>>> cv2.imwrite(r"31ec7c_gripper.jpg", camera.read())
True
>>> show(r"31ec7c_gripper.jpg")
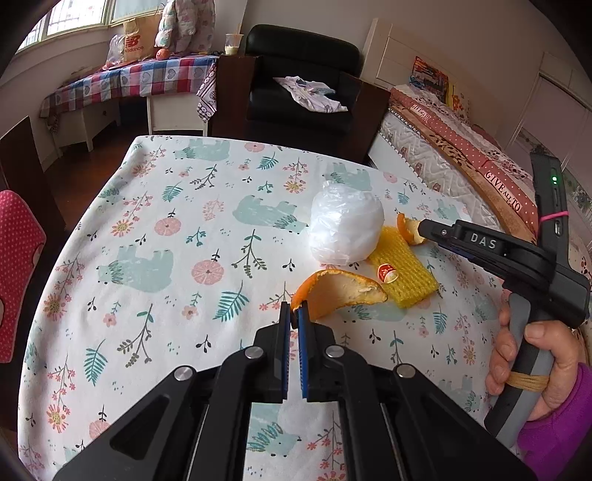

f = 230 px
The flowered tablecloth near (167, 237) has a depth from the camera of 6.4 in.
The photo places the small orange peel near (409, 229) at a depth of 8.5 in.
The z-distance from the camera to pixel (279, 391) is 2.4 in.
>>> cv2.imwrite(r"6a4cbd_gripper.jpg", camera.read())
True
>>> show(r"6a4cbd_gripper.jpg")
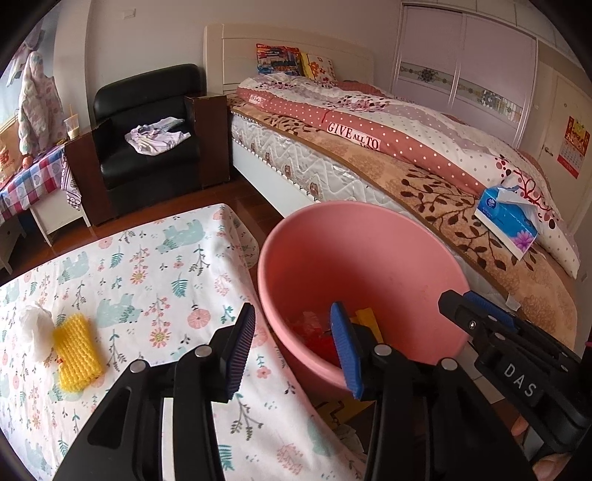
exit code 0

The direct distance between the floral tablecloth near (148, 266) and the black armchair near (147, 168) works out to 39.0 in.
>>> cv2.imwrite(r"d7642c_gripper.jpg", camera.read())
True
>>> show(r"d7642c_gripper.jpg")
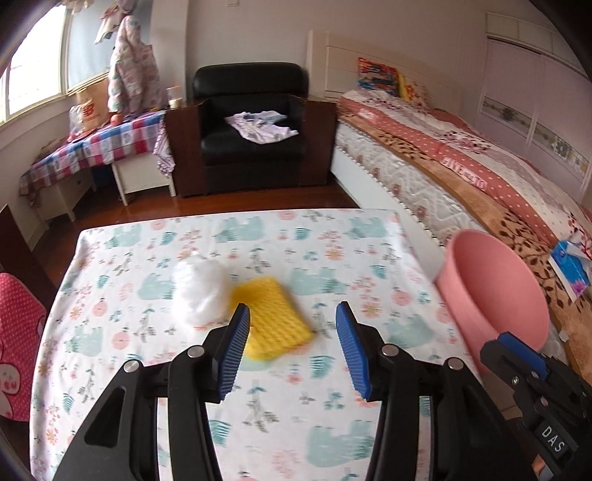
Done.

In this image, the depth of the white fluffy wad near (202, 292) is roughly 7.0 in.
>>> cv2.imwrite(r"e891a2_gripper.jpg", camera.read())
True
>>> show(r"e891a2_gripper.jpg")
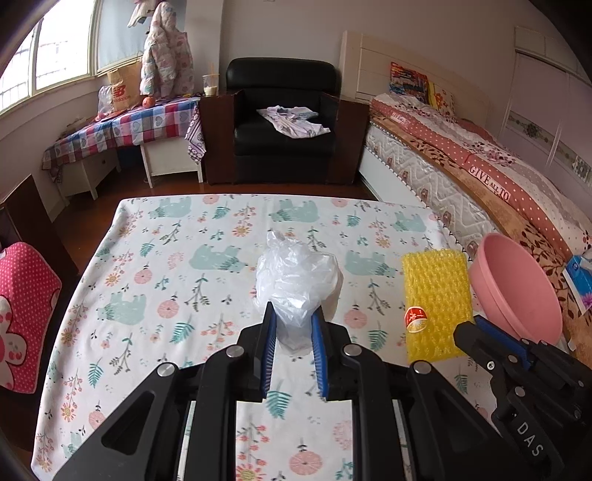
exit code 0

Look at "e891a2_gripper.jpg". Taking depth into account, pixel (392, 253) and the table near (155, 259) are 11.5 in apart.
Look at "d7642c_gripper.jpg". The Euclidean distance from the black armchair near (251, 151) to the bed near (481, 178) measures 40.2 in.
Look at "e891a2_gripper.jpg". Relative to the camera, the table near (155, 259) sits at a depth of 9.2 in.
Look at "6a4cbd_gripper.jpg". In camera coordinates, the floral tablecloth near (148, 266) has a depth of 8.9 in.
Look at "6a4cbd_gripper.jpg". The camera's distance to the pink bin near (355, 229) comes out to 11.6 in.
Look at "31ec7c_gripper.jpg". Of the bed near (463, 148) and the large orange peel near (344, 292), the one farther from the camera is the bed.
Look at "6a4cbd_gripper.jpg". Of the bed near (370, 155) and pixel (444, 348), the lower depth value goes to pixel (444, 348).
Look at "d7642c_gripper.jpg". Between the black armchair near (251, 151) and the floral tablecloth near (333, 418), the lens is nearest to the floral tablecloth.
